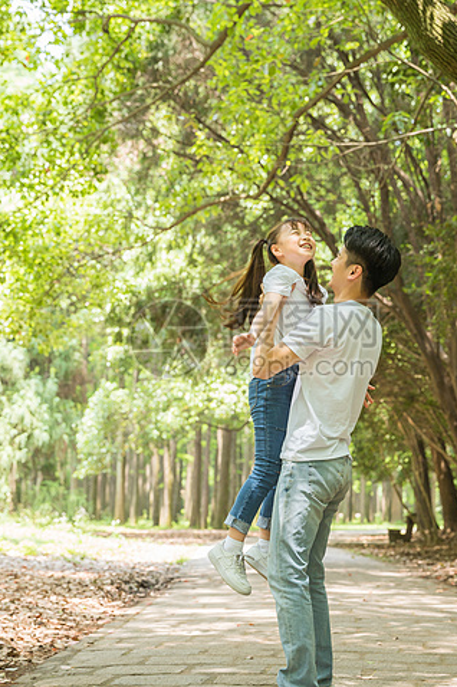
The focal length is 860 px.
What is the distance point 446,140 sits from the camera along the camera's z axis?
1376cm

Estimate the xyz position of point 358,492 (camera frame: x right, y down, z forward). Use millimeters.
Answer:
(8949, 10231, 58689)

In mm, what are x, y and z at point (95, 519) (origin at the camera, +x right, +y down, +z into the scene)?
(-5681, 7532, 36847)

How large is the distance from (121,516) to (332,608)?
29.4 m

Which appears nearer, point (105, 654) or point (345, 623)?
point (105, 654)

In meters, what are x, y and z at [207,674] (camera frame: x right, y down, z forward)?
(-0.12, 1.90, 4.92)

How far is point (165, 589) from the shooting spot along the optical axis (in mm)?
10409

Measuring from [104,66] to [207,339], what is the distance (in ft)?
31.3

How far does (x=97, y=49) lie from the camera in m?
12.7

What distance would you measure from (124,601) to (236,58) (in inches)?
277

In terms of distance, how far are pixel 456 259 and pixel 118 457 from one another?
2612 cm

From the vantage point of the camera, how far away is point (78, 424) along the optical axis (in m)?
32.4

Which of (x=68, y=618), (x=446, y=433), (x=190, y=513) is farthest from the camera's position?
(x=190, y=513)

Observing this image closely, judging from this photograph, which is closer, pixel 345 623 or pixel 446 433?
pixel 345 623

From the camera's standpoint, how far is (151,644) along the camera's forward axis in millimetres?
6096

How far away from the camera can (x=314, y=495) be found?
3.67 m

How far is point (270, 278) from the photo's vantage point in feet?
13.3

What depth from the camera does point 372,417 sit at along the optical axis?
68.3ft

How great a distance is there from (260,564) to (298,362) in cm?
109

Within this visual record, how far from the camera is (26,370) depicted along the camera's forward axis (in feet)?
105

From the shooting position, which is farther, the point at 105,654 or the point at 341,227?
the point at 341,227

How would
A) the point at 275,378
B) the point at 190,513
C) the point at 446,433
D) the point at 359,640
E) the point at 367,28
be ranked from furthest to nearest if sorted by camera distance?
the point at 190,513 > the point at 446,433 > the point at 367,28 > the point at 359,640 > the point at 275,378

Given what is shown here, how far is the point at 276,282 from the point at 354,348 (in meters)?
0.55
